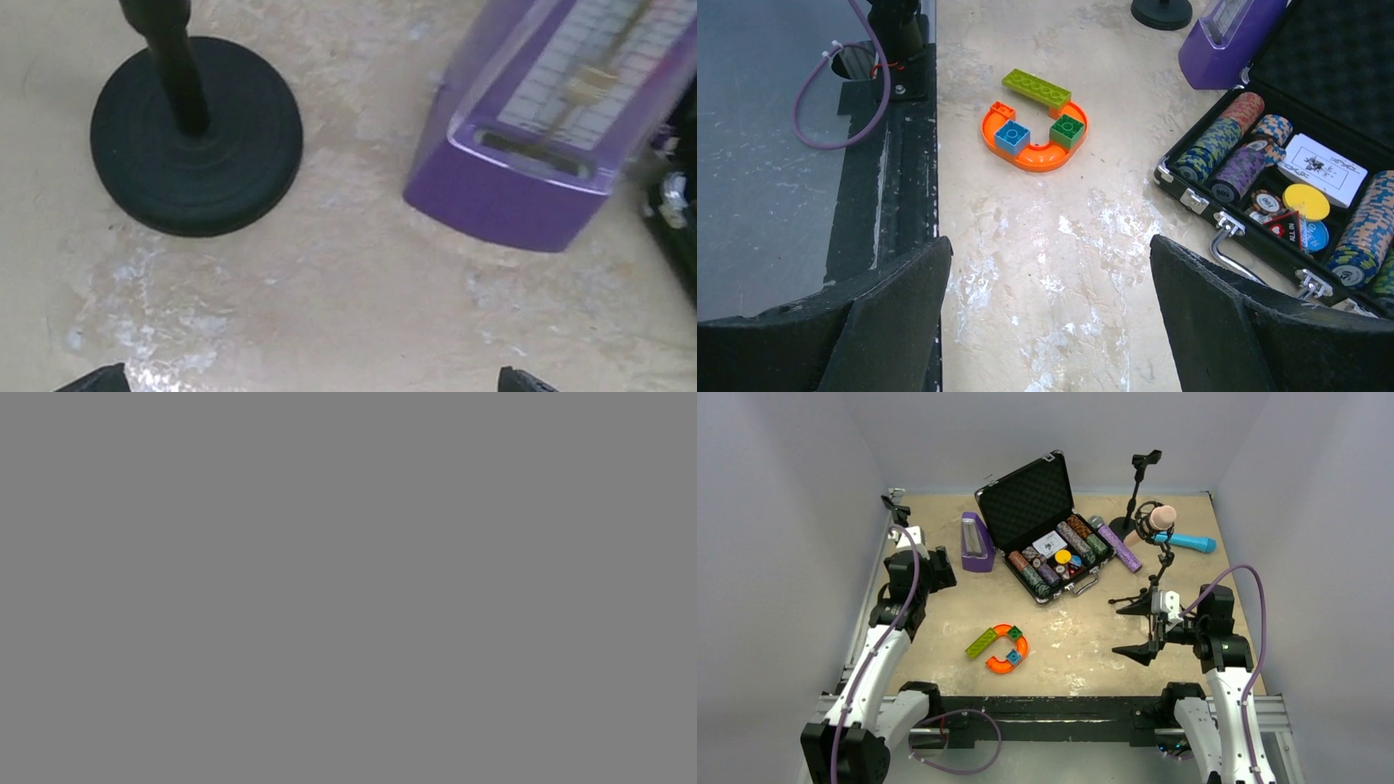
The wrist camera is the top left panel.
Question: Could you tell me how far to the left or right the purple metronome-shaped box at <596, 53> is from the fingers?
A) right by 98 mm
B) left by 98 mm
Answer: A)

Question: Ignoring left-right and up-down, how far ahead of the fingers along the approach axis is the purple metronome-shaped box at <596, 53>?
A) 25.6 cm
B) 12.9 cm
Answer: B)

